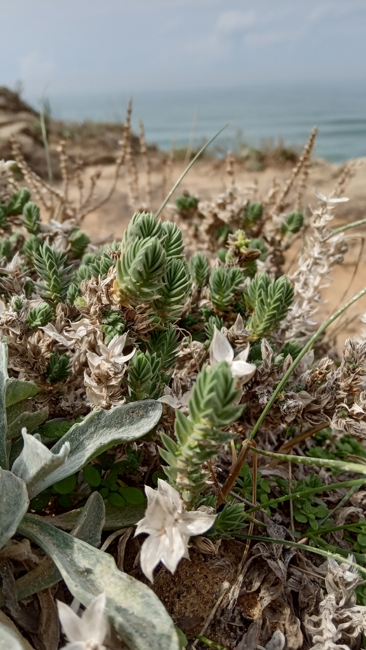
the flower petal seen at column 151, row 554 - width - 5 mm
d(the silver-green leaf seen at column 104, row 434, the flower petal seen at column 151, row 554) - 46 mm
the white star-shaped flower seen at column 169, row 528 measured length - 24 mm
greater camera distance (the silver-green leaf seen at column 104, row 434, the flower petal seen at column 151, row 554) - The silver-green leaf
